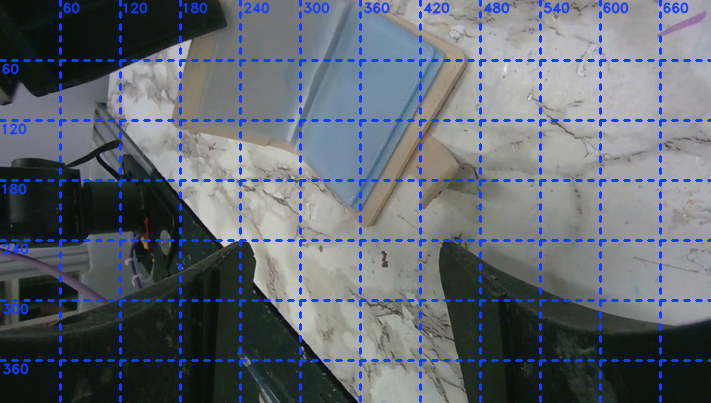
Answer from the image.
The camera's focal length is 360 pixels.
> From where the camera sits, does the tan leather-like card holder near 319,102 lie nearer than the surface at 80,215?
yes
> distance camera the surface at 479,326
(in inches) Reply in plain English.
The camera is 4.0 inches from the surface at 479,326.
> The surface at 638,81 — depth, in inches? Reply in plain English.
5.0 inches.
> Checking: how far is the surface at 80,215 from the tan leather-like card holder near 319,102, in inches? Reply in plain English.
13.0 inches
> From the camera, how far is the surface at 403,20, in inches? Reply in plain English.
Around 7.5 inches.
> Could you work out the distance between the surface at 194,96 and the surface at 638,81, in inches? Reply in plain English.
My estimate is 7.9 inches.
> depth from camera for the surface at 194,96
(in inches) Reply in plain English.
7.7 inches.
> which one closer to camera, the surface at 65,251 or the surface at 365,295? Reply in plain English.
The surface at 365,295 is in front.
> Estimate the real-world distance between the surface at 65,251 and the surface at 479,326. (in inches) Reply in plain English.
Around 32.0 inches, point to point.
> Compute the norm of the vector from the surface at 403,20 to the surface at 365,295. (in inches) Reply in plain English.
Somewhere around 6.1 inches.
